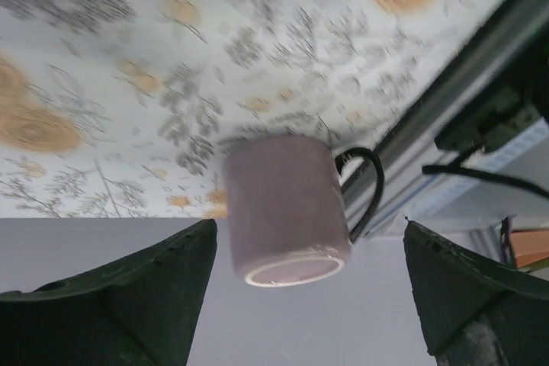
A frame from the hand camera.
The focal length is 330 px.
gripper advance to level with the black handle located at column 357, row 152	9.4 centimetres
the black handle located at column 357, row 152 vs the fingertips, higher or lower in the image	higher
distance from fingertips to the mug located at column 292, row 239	5.5 centimetres
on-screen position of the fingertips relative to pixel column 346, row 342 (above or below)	above
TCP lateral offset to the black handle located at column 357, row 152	right 3.5 centimetres
